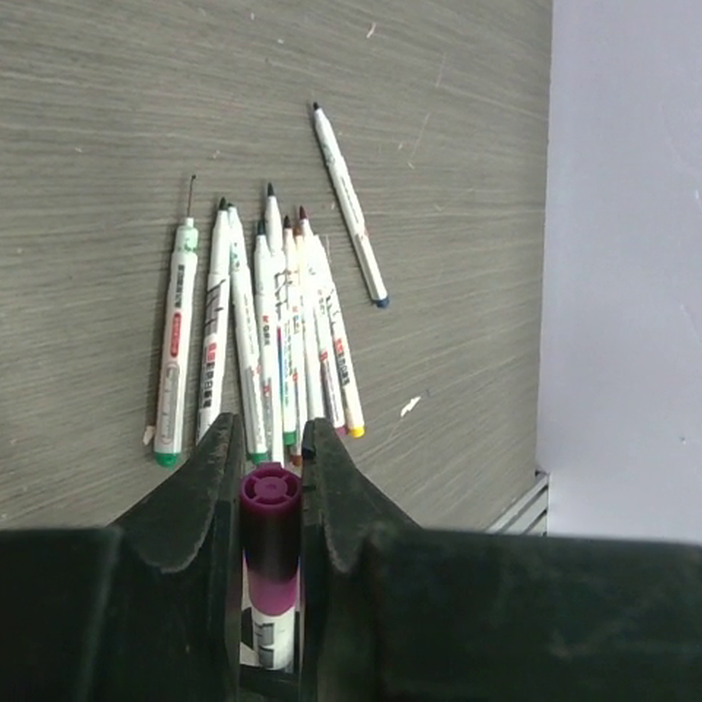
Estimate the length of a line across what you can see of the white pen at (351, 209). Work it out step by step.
Actual size ≈ 12.8 cm
Endpoints: (314, 104), (385, 306)
Apparent size = √((385 - 314)² + (306 - 104)²) = 214 px
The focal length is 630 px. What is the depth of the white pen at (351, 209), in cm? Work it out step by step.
Depth = focal length · actual size / apparent size = 630 · 12.8 / 214 = 37.7 cm
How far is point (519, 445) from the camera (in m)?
0.640
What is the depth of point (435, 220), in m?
0.458
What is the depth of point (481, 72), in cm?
49.5
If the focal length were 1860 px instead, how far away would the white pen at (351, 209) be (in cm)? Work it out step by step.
Depth = focal length · actual size / apparent size = 1860 · 12.8 / 214 = 111.3 cm
